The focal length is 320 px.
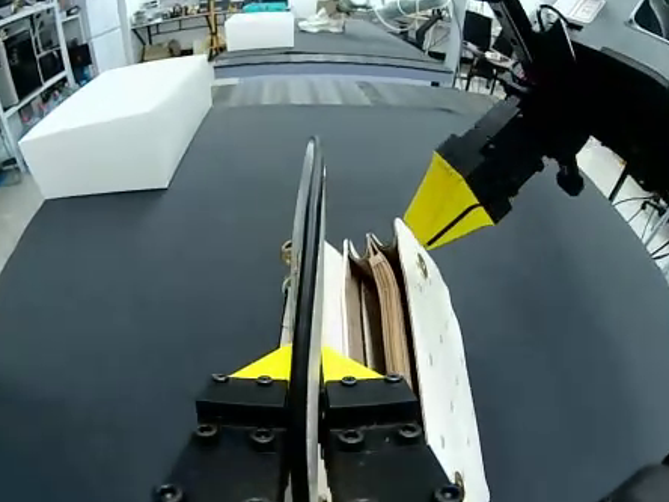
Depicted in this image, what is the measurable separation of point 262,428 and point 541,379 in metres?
0.373

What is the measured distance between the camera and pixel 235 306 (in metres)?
0.351

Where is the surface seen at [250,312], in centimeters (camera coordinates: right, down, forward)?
(-9.3, 7.0, 34.7)

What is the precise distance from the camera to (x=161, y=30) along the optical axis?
12.333 feet

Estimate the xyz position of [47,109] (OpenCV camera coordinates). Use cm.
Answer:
(-304.9, -150.4, 211.0)

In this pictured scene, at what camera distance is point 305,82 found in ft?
2.964

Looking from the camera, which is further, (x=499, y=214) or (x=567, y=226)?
(x=567, y=226)

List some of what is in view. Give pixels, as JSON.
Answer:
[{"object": "white outer wall", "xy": [434, 345]}]

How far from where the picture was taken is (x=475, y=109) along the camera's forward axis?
857 mm

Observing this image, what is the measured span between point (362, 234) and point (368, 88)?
2.145 feet

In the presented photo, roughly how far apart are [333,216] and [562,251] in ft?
1.336

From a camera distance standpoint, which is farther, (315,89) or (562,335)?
(315,89)

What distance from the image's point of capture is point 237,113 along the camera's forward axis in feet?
2.332

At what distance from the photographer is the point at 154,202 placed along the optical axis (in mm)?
464

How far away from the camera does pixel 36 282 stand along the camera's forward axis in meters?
0.325

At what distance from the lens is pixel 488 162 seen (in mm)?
133

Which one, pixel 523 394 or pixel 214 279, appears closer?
pixel 523 394

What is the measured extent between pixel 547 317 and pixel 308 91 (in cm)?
81.5
